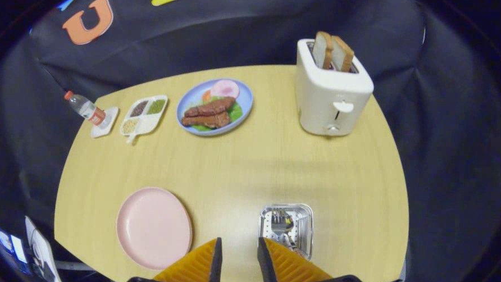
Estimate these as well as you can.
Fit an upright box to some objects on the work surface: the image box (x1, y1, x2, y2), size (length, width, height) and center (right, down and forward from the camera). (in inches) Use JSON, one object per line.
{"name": "white toaster", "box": [295, 39, 374, 136], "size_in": [8.7, 5.2, 6.9], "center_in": [6.4, -5.6, 14.4]}

